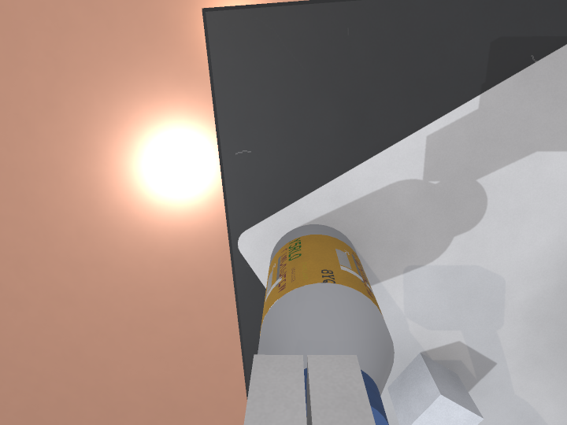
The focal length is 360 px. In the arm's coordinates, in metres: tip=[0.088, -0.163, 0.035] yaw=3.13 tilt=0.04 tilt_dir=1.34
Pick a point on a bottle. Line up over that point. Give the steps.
Bottle: at (325, 308)
Going straight down, the gripper lands at: (301, 310)
Gap right in the picture ≈ 0.008 m
Gap up in the picture ≈ 0.001 m
Picture right, in the arm's axes = (cos(yaw), sin(yaw)) = (cos(3.13), sin(3.13)) = (-1.000, 0.012)
Picture up, in the arm's axes = (-sin(yaw), cos(yaw)) = (-0.012, -1.000)
Move = gap right · picture right + gap up · picture up = 0.008 · (-1.000, 0.012) + 0.001 · (-0.012, -1.000) = (-0.008, -0.001) m
New position = tip + move = (0.088, -0.163) + (-0.008, -0.001) = (0.080, -0.164) m
Length of the move = √((-0.008)² + (-0.001)²) = 0.008 m
Lined up to begin with (within 0.02 m)? 0.008 < 0.02, so yes
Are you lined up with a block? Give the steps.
Block: at (431, 396)
Going straight down, the gripper lands at: (301, 310)
Gap right in the picture ≈ 0.071 m
Gap up in the picture ≈ -0.083 m
Picture right, in the arm's axes = (cos(yaw), sin(yaw)) = (cos(3.13), sin(3.13)) = (-1.000, 0.012)
Picture up, in the arm's axes = (-sin(yaw), cos(yaw)) = (-0.012, -1.000)
Move = gap right · picture right + gap up · picture up = 0.071 · (-1.000, 0.012) + (-0.083) · (-0.012, -1.000) = (-0.070, 0.084) m
New position = tip + move = (0.088, -0.163) + (-0.070, 0.084) = (0.018, -0.079) m
Length of the move = √((-0.070)² + 0.084²) = 0.109 m
Lined up (within 0.02 m)? 0.109 ≥ 0.02, so no
